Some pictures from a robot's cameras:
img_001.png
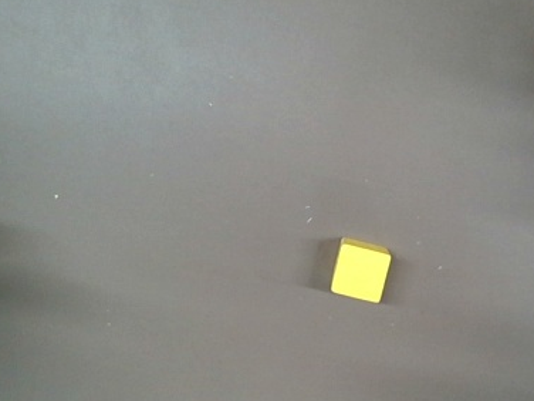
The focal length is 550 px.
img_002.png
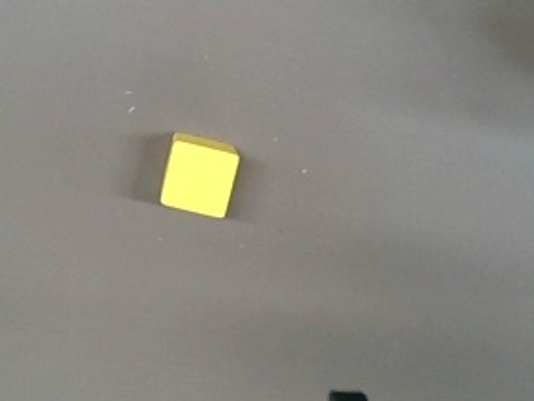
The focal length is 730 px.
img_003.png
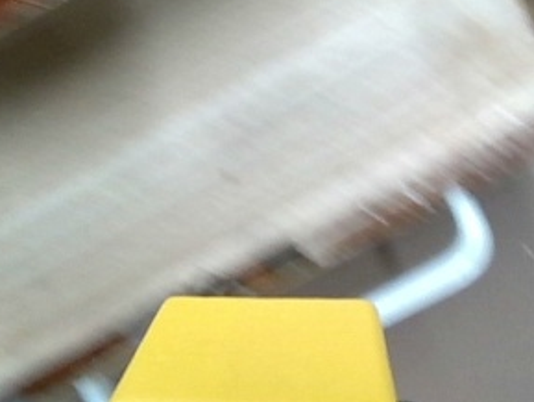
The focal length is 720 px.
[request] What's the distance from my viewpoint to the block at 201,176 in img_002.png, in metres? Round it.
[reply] 0.54 meters.
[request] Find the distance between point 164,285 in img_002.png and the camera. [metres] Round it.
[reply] 0.60 meters.
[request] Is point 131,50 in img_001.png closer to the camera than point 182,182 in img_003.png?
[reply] No.
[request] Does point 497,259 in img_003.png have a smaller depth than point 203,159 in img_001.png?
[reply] Yes.
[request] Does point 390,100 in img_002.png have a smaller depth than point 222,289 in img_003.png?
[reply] No.
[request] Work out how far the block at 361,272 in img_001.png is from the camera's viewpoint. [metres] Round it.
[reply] 0.53 meters.
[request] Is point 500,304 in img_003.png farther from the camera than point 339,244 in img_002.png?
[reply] No.
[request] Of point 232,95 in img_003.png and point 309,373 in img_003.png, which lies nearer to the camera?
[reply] Point 309,373 in img_003.png.
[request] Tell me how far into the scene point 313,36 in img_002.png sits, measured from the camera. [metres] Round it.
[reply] 0.57 meters.
